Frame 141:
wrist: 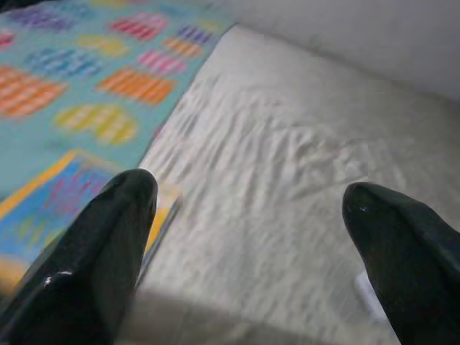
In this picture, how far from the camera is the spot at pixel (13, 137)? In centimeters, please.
About 40.7 cm.
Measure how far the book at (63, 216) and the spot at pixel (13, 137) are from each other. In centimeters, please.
It's about 17.0 cm.
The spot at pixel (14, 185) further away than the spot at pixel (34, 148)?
nope
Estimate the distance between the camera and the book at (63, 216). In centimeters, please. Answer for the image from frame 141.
32.6 cm or so.
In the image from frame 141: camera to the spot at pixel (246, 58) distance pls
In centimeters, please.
Looks like 98.5 cm.
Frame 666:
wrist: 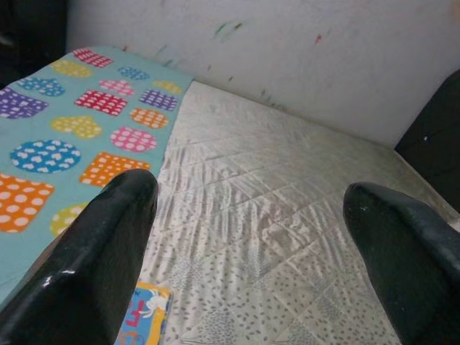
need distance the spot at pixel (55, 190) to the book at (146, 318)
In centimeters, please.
They're about 32.8 cm apart.
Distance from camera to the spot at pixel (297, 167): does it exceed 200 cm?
nope
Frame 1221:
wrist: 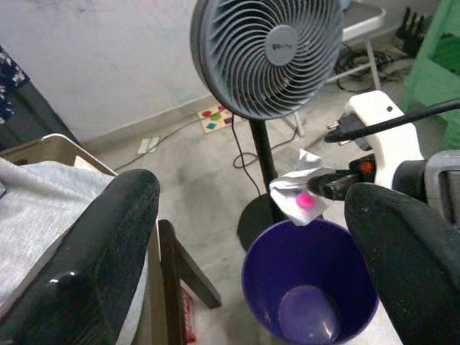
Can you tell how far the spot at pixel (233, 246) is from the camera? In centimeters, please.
Somewhere near 99.6 cm.
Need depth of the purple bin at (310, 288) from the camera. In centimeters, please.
Somewhere near 85.1 cm.
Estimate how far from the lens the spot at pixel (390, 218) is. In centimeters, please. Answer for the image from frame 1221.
Maybe 7.6 cm.
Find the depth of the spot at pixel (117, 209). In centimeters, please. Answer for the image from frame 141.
Estimated at 7.0 cm.
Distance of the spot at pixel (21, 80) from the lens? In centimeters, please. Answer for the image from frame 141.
52.3 cm, roughly.
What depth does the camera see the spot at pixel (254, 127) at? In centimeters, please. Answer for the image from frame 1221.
Estimated at 69.7 cm.
